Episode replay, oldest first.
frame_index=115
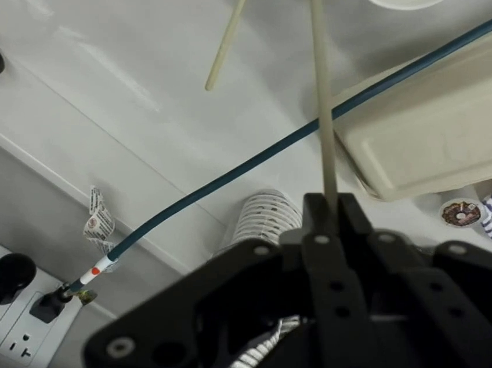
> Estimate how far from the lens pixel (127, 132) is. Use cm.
57.9 centimeters
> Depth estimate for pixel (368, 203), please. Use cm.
56.2 centimeters
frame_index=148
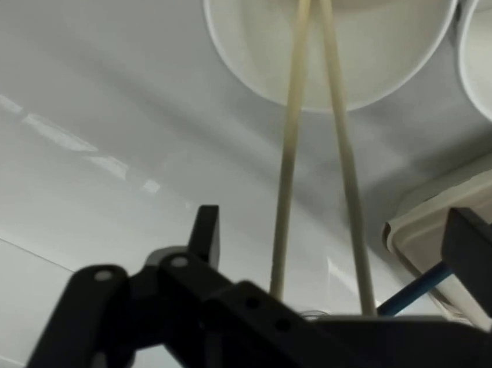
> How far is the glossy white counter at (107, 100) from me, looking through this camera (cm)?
31.4 centimeters
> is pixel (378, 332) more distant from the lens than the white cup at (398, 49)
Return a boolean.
false
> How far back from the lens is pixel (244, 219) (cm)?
38.1 centimeters
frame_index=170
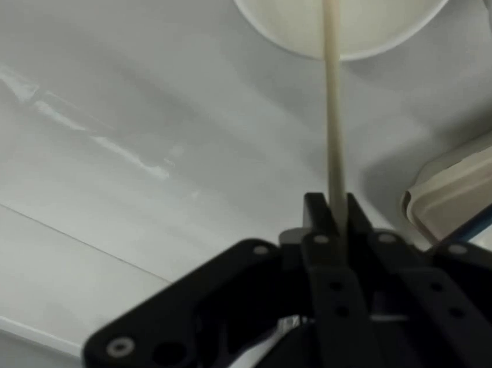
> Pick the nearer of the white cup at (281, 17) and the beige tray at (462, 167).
the white cup
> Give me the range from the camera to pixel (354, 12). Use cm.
19.5 centimeters
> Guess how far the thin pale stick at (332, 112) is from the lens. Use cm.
16.2 centimeters
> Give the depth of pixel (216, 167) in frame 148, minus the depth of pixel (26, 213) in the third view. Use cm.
-8.6 centimeters
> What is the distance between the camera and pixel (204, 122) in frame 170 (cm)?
33.7 centimeters
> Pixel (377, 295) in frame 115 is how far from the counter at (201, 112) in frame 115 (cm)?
43.4 centimeters
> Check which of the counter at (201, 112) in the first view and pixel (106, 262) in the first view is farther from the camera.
the counter at (201, 112) in the first view
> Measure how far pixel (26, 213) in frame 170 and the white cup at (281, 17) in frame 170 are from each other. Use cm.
36.0 centimeters
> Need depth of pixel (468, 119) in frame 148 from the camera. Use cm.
29.6 centimeters
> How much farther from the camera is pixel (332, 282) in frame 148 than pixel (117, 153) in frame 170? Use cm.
5.9 centimeters
